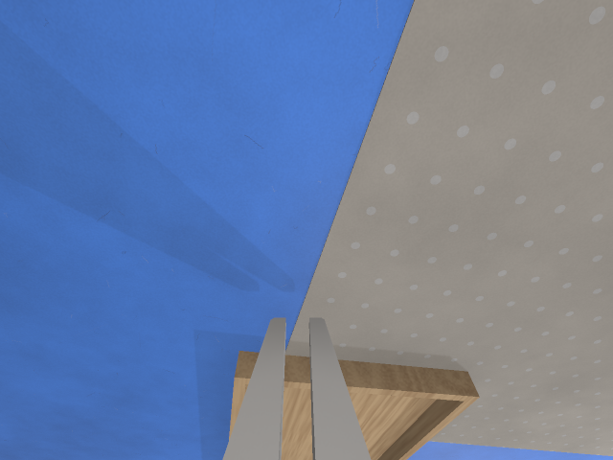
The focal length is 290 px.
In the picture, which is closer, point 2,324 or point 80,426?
point 2,324

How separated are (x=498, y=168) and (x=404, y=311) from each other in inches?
3.18

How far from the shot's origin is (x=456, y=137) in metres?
0.10

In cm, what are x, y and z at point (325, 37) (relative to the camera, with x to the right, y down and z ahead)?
(0.5, -5.2, 7.9)

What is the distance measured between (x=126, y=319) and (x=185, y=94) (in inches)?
4.78

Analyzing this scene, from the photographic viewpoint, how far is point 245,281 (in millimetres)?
135

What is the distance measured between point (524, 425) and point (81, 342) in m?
0.33

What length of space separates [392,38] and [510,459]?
1.296 feet

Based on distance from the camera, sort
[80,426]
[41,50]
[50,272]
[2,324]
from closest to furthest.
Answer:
[41,50]
[50,272]
[2,324]
[80,426]

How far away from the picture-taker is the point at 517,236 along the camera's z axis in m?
0.12

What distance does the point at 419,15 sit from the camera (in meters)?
0.08

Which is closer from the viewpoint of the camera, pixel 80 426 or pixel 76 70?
pixel 76 70

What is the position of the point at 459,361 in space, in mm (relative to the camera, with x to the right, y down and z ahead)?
(94, 81, 178)

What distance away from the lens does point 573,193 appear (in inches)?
4.27

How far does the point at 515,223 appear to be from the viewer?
0.382ft

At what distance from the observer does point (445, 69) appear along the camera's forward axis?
3.29 inches

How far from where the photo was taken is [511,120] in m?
0.09
